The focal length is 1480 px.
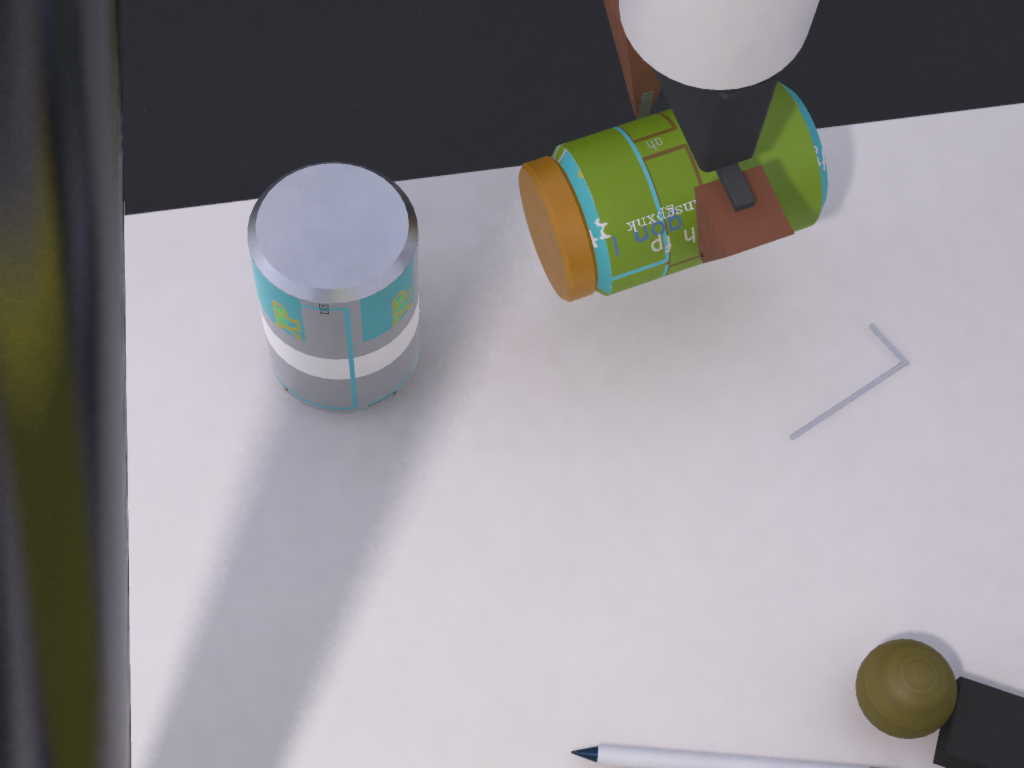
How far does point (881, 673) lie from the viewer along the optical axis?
0.63 m

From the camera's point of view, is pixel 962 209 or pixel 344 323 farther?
pixel 962 209

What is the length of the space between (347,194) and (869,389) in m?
0.28

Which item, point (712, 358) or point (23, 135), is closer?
point (23, 135)

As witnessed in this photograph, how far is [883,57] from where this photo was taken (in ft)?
5.46

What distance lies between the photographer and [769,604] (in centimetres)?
68.3

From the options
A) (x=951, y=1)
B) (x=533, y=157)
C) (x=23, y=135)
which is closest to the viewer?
(x=23, y=135)

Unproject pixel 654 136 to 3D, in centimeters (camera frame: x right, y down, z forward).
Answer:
(6.5, -11.3, 67.3)

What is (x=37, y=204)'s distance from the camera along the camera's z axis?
210 millimetres

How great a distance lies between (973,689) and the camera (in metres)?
0.65

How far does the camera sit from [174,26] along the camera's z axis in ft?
5.37

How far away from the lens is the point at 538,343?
2.440 ft

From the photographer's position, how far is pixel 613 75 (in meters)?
1.63

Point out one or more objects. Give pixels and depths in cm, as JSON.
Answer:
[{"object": "jar", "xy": [644, 197], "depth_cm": 66.3}, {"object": "can", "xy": [337, 284], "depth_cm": 62.5}]

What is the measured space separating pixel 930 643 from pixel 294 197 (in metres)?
0.35

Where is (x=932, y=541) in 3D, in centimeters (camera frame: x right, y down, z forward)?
(20.0, 7.5, 70.2)

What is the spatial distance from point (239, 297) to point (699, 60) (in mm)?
307

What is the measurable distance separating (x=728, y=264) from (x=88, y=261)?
1.892 ft
